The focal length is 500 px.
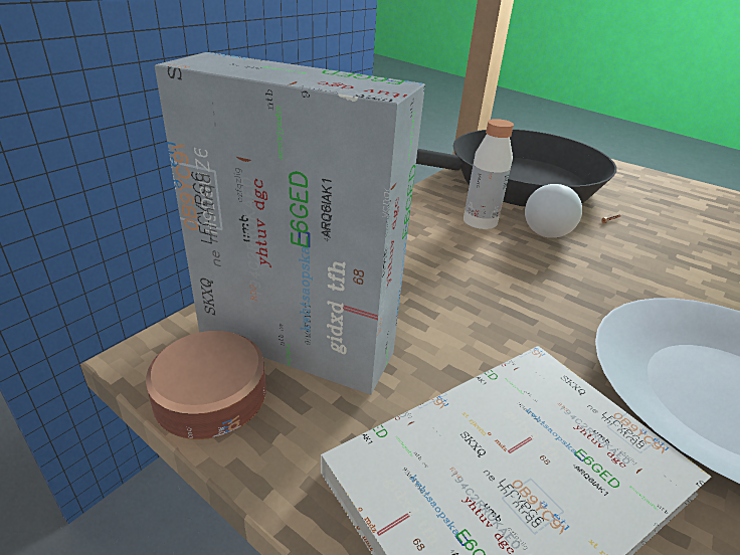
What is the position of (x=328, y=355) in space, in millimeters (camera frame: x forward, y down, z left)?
(393, 62, 33)

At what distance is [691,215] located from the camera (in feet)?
2.344

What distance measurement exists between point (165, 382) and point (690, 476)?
0.360m

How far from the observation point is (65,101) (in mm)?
639

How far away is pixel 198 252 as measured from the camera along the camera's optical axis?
15.29 inches

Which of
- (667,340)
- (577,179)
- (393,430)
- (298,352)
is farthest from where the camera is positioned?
(577,179)

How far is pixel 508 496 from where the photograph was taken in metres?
0.312

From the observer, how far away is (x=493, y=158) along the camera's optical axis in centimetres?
59.2

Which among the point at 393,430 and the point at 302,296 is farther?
the point at 302,296

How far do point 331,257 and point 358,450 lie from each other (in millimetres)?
130

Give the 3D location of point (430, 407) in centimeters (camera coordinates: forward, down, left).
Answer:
(36.6, 9.5, -4.4)

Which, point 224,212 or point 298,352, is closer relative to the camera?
point 224,212

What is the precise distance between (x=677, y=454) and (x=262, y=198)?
1.092 ft

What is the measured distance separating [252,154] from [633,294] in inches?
17.09

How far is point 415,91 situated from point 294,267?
5.79 inches

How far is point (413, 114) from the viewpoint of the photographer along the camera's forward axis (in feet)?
0.997

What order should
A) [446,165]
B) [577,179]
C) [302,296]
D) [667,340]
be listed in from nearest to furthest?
[302,296] → [667,340] → [446,165] → [577,179]

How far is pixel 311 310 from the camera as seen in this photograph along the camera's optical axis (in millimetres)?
374

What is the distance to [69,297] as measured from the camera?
75.1 cm

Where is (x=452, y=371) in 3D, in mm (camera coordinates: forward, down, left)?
(427, 80, -70)

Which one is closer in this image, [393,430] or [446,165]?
[393,430]

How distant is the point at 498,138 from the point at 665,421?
348 mm

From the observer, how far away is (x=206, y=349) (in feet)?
1.246
